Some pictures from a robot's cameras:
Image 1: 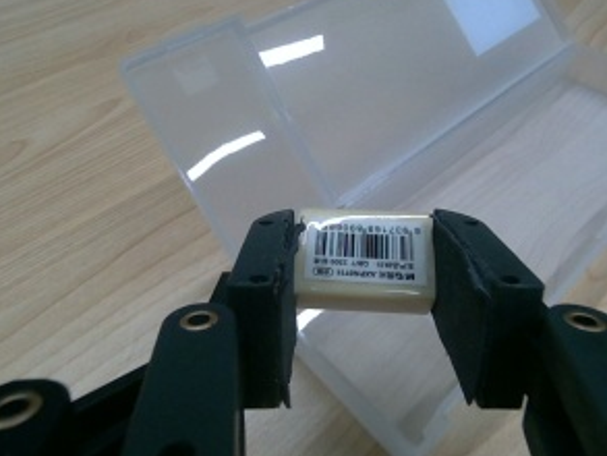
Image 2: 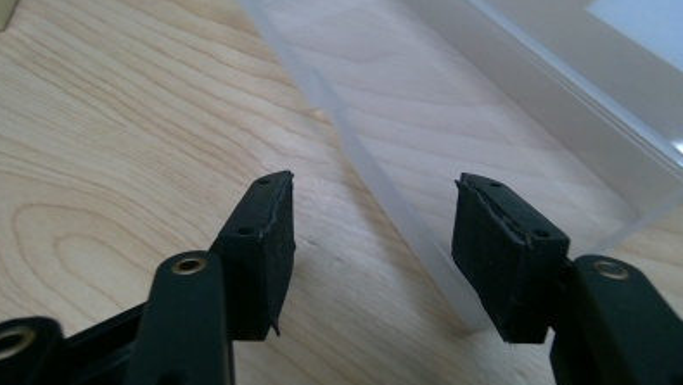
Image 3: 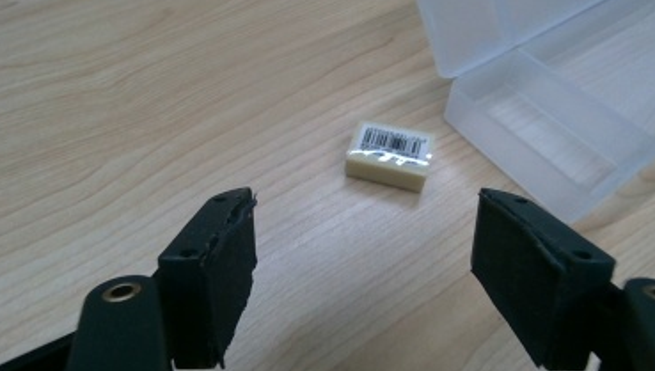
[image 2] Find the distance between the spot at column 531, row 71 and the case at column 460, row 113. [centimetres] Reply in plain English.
The distance is about 3.9 centimeters.
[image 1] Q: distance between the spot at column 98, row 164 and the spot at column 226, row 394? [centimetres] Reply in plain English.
Just about 18.4 centimeters.
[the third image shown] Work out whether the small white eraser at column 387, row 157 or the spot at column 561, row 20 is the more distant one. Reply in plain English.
Probably the spot at column 561, row 20.
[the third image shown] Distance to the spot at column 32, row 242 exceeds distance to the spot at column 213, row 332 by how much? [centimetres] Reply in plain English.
The gap is 7.4 centimeters.
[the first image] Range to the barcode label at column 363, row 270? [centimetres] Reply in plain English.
About 9.4 centimeters from the camera.
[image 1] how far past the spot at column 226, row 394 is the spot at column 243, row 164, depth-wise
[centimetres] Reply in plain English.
Estimated 8.9 centimeters.
